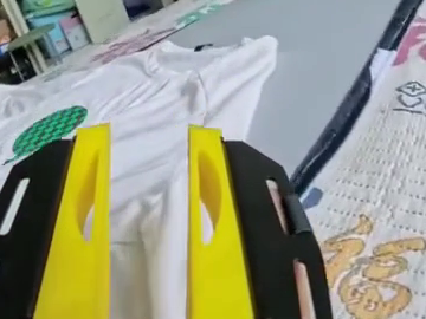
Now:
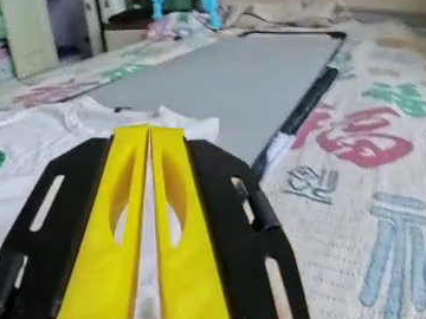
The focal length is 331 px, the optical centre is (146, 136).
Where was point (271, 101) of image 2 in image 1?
[362, 18]
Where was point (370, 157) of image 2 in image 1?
out of view
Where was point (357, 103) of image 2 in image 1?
out of view
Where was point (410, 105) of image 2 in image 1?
out of view
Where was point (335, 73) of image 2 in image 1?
out of view
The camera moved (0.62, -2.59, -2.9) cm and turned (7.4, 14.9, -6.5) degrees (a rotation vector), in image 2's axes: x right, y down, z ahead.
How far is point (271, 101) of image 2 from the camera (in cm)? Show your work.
In image 1: (362, 18)
Lens distortion: too large to triangulate
Depth by eye ≈ 55.7 cm
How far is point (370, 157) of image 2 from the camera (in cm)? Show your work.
In image 1: out of view, so can't triangulate
Depth by eye ≈ 37.0 cm
